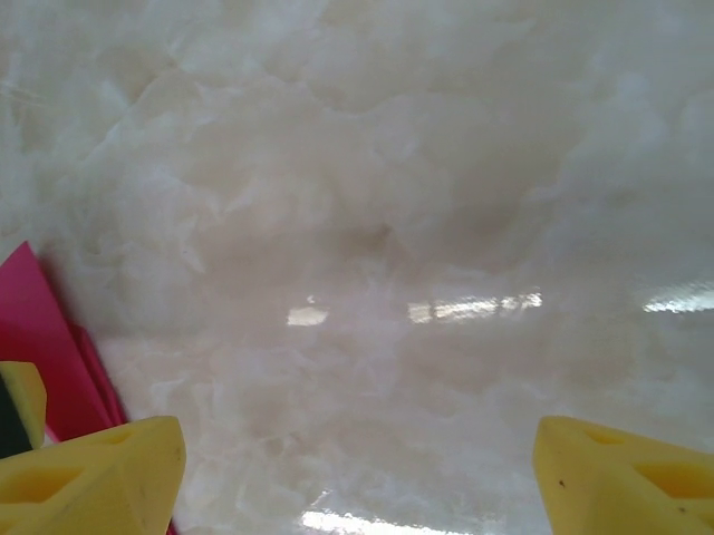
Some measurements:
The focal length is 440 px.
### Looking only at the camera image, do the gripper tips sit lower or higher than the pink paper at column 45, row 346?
lower

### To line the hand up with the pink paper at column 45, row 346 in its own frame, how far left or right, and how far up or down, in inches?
6.2 left, 2.2 down

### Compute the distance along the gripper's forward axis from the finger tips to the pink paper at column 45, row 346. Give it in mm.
113

